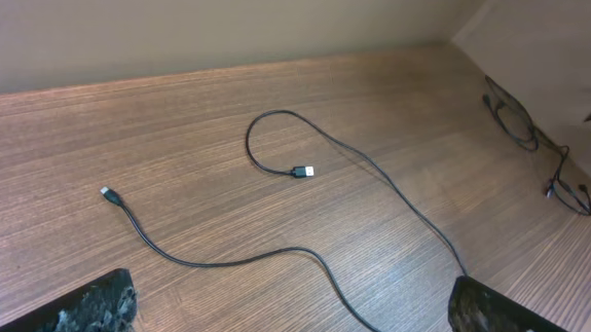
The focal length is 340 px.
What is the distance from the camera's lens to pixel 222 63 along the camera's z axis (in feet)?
1.80

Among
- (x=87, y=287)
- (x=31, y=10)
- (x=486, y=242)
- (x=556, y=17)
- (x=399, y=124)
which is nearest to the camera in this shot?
(x=87, y=287)

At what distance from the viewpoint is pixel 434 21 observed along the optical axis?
32.11 inches

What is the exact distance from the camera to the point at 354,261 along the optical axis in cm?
41.8

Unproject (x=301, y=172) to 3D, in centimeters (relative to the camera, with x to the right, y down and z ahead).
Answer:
(0.9, 0.9, 46.1)

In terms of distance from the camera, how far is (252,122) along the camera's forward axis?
48.9 cm

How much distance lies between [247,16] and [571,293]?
26.65 inches

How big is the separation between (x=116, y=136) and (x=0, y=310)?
0.666ft

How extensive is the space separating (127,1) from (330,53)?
1.348 feet

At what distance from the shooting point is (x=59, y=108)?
0.39m

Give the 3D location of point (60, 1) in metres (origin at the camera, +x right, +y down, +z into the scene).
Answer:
(-0.246, -0.172, 0.348)

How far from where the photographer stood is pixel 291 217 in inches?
16.58

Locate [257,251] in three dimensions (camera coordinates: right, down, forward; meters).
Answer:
(-0.043, 0.098, 0.380)

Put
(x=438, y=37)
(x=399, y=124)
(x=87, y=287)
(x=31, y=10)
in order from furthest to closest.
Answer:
(x=438, y=37) > (x=399, y=124) > (x=31, y=10) > (x=87, y=287)

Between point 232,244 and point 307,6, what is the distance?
1.313 ft

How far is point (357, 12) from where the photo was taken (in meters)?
0.63

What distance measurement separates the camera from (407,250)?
45.8cm

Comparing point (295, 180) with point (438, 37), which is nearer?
point (295, 180)

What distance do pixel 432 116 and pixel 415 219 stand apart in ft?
0.90

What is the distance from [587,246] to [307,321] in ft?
1.98

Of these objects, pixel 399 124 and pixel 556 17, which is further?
pixel 556 17

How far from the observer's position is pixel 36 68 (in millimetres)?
392
